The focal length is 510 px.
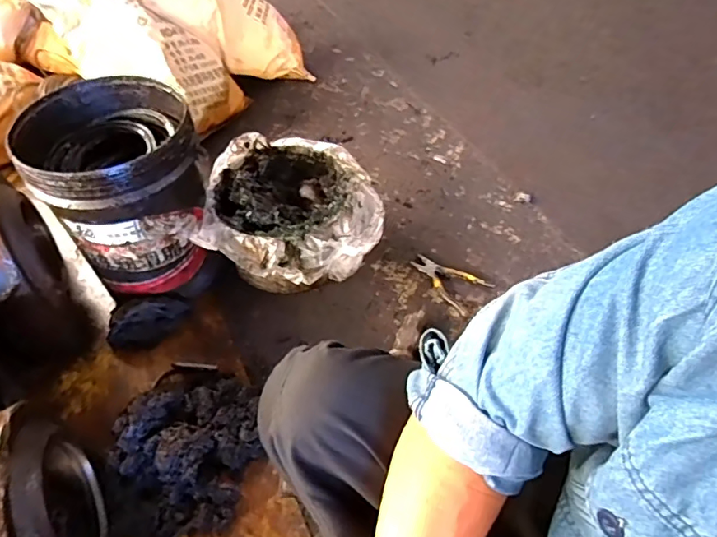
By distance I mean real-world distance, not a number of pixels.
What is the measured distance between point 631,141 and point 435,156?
570 millimetres

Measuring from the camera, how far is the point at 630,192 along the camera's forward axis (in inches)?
50.51

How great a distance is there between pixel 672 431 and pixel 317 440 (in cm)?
26.8

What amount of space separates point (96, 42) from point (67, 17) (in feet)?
0.315

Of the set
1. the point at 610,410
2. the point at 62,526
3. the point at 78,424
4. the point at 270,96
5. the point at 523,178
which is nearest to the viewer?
the point at 610,410

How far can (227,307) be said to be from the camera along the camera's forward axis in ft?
3.529

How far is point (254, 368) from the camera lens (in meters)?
0.980

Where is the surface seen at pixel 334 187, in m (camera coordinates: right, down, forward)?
(-0.052, -0.175, 1.101)

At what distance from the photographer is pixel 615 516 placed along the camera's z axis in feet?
0.943

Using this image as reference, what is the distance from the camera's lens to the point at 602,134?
146.1cm

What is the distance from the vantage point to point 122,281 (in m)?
0.994

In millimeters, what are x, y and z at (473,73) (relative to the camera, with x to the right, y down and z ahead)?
(381, -645, 1680)

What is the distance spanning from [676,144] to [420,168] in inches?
29.77

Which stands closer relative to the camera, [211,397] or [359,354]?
[359,354]

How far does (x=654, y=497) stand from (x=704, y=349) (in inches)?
3.46

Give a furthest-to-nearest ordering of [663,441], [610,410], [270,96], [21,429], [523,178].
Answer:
[270,96] > [523,178] > [21,429] > [610,410] > [663,441]

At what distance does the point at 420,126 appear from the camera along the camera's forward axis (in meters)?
1.502

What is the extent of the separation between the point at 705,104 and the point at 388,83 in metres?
0.992

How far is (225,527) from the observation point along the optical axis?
795mm

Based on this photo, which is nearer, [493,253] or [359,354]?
[359,354]

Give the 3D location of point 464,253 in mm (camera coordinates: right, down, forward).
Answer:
(247, -34, 1182)

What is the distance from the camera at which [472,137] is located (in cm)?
144.9

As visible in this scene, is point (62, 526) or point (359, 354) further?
point (62, 526)
